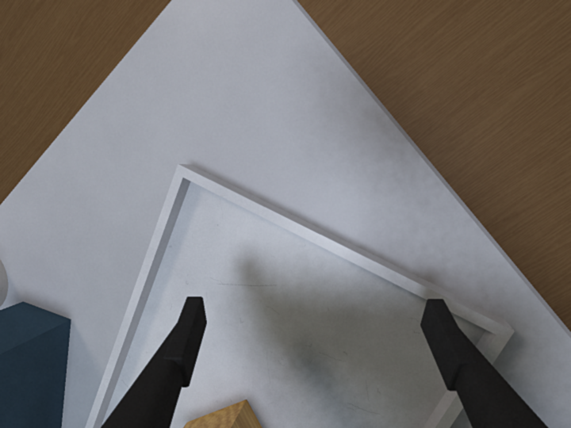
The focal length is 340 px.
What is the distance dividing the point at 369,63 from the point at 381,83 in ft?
0.187

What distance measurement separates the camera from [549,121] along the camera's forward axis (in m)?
0.751

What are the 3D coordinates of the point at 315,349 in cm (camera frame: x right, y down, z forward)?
(1.7, 7.6, 18.8)

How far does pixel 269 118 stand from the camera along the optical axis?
0.181 meters

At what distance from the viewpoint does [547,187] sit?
768 millimetres

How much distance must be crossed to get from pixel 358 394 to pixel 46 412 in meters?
0.213

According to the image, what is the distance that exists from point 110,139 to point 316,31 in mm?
137

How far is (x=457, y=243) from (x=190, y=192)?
14.4cm

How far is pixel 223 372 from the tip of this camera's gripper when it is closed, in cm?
9.6

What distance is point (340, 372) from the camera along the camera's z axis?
186mm

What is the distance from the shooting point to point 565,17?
2.364 ft

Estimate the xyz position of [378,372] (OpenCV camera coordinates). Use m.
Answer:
(0.050, 0.085, 0.180)

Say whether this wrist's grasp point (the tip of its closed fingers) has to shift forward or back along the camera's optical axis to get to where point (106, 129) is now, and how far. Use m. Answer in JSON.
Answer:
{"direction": "forward", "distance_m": 0.064}

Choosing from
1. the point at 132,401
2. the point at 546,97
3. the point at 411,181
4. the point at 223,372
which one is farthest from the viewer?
the point at 546,97

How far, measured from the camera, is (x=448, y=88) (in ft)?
2.603

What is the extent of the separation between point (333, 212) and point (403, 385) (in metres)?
0.098

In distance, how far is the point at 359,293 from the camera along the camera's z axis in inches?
6.99

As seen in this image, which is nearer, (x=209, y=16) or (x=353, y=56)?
(x=209, y=16)

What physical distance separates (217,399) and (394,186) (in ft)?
0.543

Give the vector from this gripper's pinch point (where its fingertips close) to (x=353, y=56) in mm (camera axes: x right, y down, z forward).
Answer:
(156, -432, 694)

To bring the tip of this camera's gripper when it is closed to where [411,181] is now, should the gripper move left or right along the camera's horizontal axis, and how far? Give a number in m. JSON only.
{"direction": "right", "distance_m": 0.050}

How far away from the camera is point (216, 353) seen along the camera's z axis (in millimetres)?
204

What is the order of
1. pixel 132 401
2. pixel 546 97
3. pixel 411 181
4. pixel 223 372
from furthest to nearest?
pixel 546 97
pixel 223 372
pixel 411 181
pixel 132 401

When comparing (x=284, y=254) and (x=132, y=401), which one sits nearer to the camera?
(x=132, y=401)

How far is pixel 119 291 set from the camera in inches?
8.70

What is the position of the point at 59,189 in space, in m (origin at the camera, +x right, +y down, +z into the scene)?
(-0.149, -0.016, 0.223)
